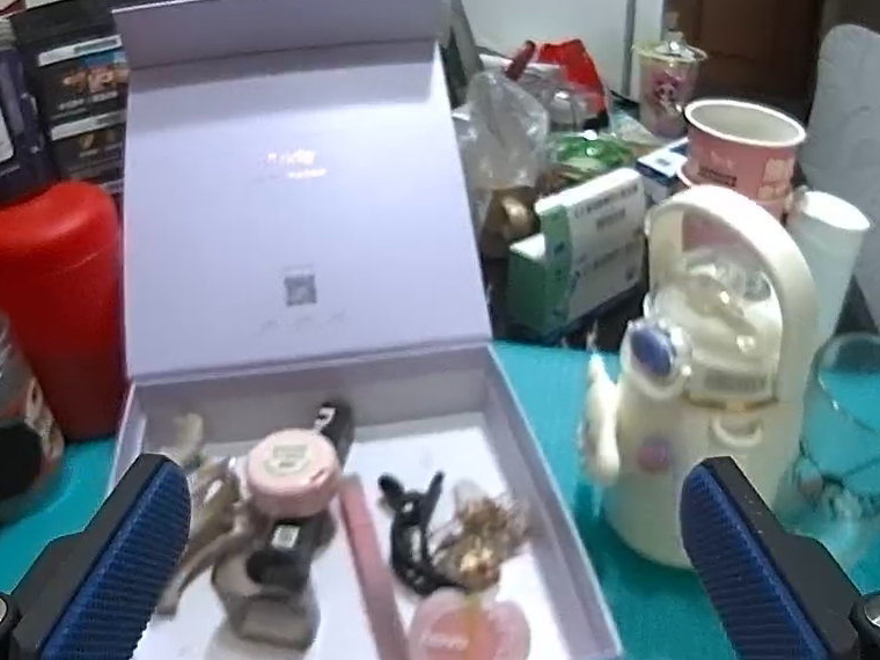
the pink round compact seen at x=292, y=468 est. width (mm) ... 50
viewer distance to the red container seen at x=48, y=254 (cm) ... 37.3
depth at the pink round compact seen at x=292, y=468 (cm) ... 34.9
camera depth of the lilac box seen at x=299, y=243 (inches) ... 17.1
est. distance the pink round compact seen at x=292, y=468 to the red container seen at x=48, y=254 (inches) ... 7.5
